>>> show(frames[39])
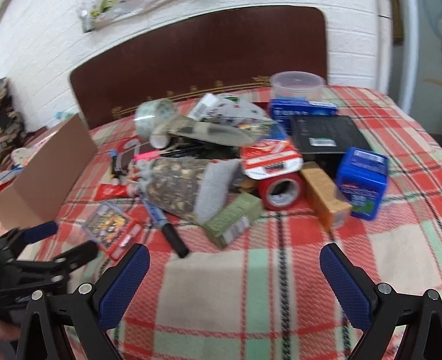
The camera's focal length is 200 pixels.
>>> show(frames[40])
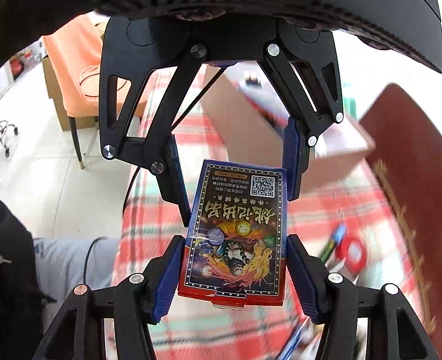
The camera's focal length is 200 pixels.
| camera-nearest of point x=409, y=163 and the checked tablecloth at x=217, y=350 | The checked tablecloth at x=217, y=350. |
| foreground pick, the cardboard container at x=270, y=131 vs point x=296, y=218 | The cardboard container at x=270, y=131. |
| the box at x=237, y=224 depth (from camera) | 11 cm. |
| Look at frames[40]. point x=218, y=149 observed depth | 36 cm. |
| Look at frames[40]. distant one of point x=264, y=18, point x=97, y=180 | Point x=97, y=180. |
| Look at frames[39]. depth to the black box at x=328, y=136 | 23 cm. |
